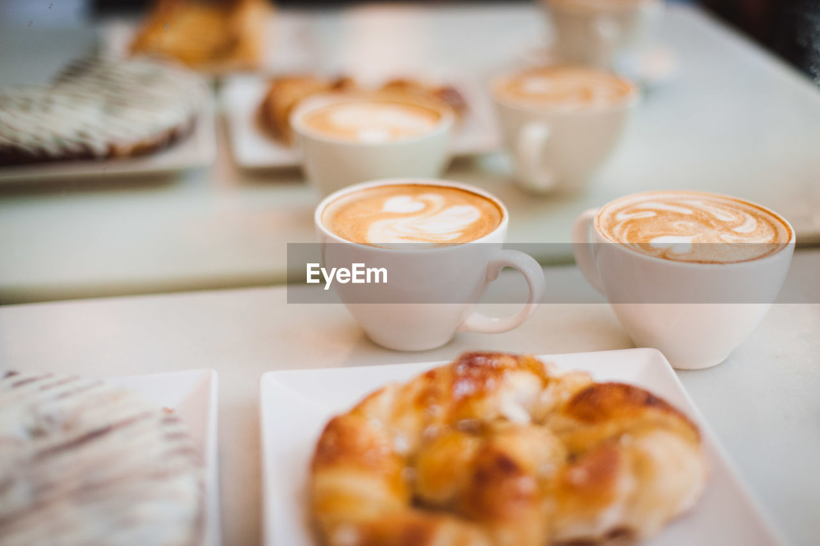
Give your best guess for how wide the white coffee cup located at [427, 279] is. Measure in inches.
About 4.0 in across.
Okay, and how long is the pastry on plate located at [503, 461], in inches?
About 5.9 in.
What's the range from the camera to the pastry on plate located at [503, 461], in inches?
It's roughly 17.0 in from the lens.
